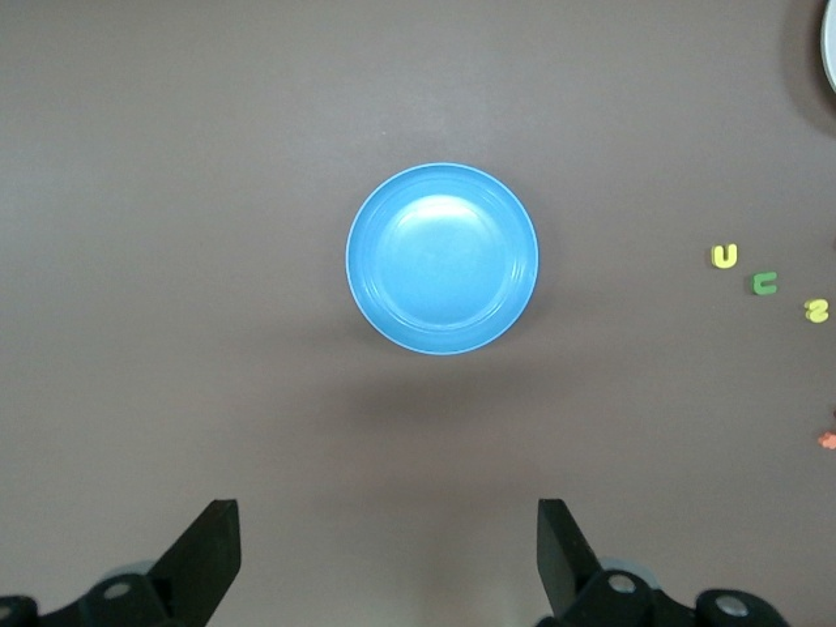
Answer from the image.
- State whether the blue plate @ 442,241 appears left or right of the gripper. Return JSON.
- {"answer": "right"}
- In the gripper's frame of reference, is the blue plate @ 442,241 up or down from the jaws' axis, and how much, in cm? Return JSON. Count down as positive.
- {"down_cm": -11.2}
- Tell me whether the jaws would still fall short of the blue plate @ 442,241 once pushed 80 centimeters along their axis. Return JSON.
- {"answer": false}
